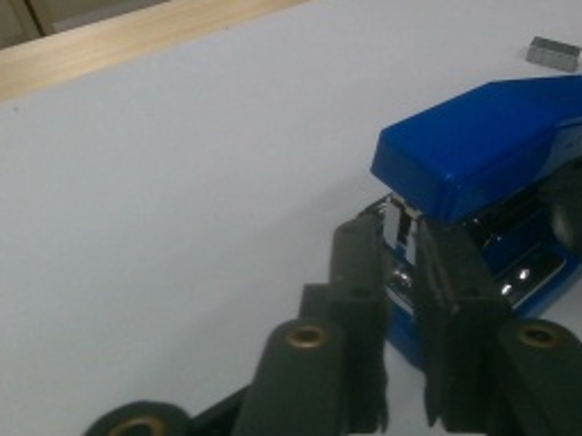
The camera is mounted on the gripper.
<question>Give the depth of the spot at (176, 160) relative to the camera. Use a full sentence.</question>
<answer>In camera coordinates, the spot at (176, 160) has a depth of 0.201 meters.</answer>
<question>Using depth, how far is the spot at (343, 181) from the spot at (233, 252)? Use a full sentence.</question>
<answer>As the crow flies, the spot at (343, 181) to the spot at (233, 252) is 0.050 meters.</answer>
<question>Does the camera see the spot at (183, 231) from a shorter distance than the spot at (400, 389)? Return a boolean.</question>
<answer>False</answer>
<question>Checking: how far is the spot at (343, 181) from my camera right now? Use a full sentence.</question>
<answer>The photo places the spot at (343, 181) at a depth of 0.187 meters.</answer>
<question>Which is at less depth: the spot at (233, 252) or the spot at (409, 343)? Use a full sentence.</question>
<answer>Depth-wise, of the spot at (233, 252) and the spot at (409, 343), the nearer is the spot at (409, 343).</answer>
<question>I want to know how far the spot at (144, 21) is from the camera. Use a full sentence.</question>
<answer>The range from the camera to the spot at (144, 21) is 0.336 meters.</answer>
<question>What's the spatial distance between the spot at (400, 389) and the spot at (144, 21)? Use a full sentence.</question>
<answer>The distance from the spot at (400, 389) to the spot at (144, 21) is 0.297 meters.</answer>
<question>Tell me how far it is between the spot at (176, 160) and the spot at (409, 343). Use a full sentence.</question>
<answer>The Euclidean distance from the spot at (176, 160) to the spot at (409, 343) measures 0.123 meters.</answer>
